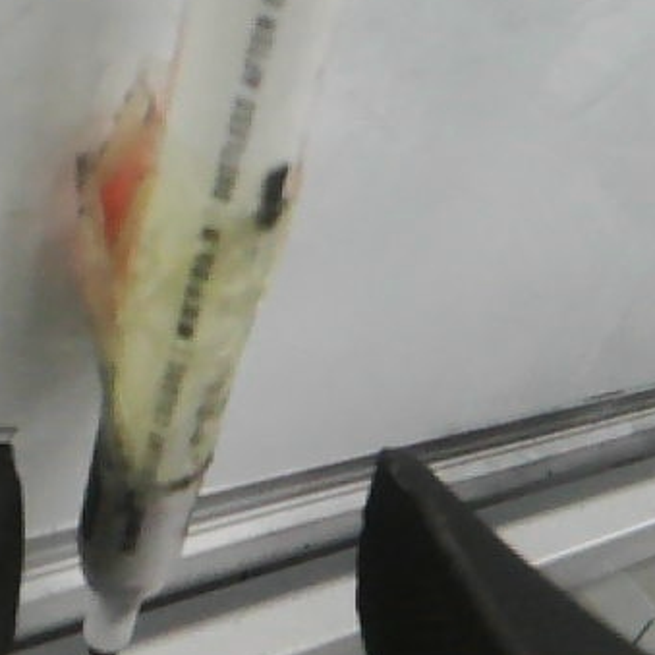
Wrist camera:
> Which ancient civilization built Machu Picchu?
Machu Picchu was built by the Inca, in the 15th century.
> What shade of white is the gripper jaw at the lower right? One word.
Black
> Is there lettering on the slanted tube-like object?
Yes, there is blurry lettering running along it.
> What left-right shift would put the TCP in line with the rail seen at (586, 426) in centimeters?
Right 9.0cm
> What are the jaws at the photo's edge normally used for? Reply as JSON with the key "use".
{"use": "gripping objects"}
